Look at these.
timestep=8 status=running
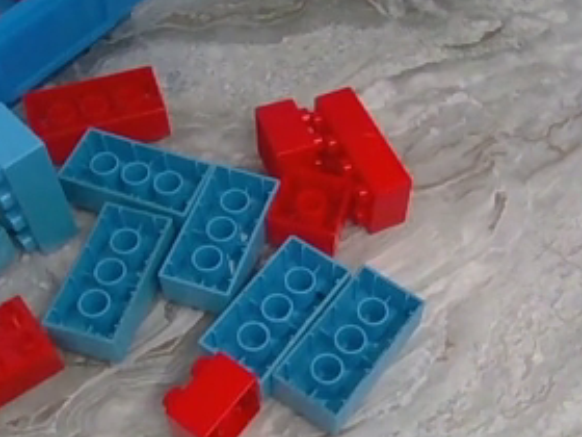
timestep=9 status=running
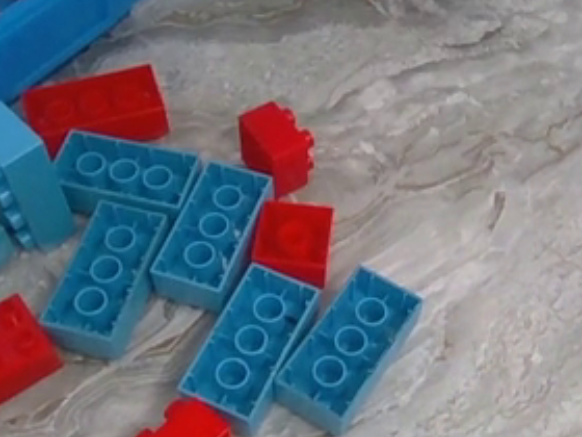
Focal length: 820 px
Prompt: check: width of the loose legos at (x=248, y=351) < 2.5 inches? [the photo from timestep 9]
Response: Yes.

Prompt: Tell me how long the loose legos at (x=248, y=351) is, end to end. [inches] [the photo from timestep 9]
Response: 2.5

